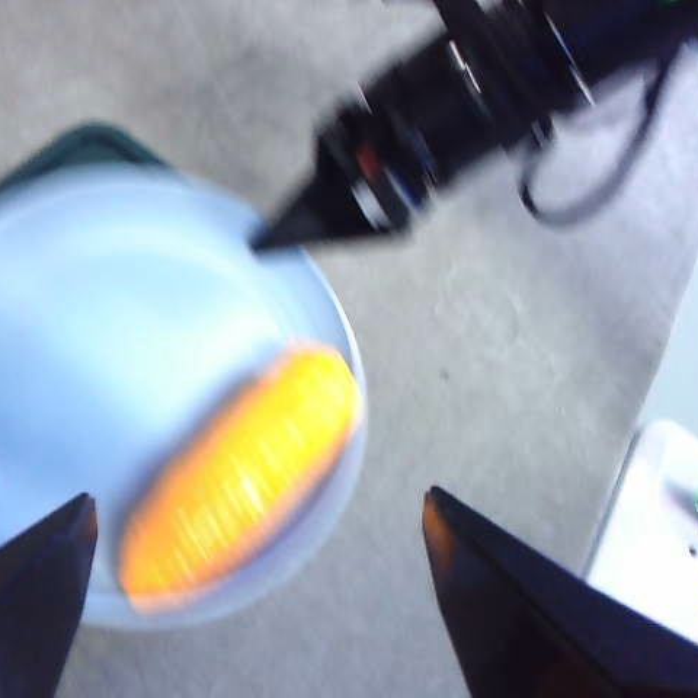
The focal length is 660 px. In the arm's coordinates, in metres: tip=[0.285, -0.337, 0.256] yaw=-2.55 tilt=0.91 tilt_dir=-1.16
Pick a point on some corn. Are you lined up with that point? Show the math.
Corn: at (239, 474)
Going straight down, the gripper lands at: (162, 652)
Error right in the picture ≈ 0.025 m
Error up in the picture ≈ 0.068 m
Picture right, in the arm's axes = (cos(yaw), sin(yaw)) = (cos(-2.55), sin(-2.55)) = (-0.830, -0.558)
Picture up, in the arm's axes = (-sin(yaw), cos(yaw)) = (0.558, -0.830)
Move = error right * picture right + error up * picture up = 0.025 * (-0.830, -0.558) + 0.068 * (0.558, -0.830) = (0.017, -0.070) m
Goal = tip + move = (0.285, -0.337) + (0.017, -0.070) = (0.302, -0.407) m
Length of the move = sqrt(0.017^2 + (-0.070)^2) = 0.072 m
Lined up (within 0.02 m)? 0.072 >= 0.02, so no
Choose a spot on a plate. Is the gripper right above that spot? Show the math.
Plate: at (77, 335)
Going straight down, the gripper lands at: (162, 652)
Error right in the picture ≈ -0.055 m
Error up in the picture ≈ 0.130 m
Picture right, in the arm's axes = (cos(yaw), sin(yaw)) = (cos(-2.55), sin(-2.55)) = (-0.830, -0.558)
Picture up, in the arm's axes = (-sin(yaw), cos(yaw)) = (0.558, -0.830)
Move = error right * picture right + error up * picture up = -0.055 * (-0.830, -0.558) + 0.130 * (0.558, -0.830) = (0.118, -0.077) m
Goal = tip + move = (0.285, -0.337) + (0.118, -0.077) = (0.403, -0.414) m
Length of the move = sqrt(0.118^2 + (-0.077)^2) = 0.141 m
Lined up (within 0.02 m)? 0.141 >= 0.02, so no
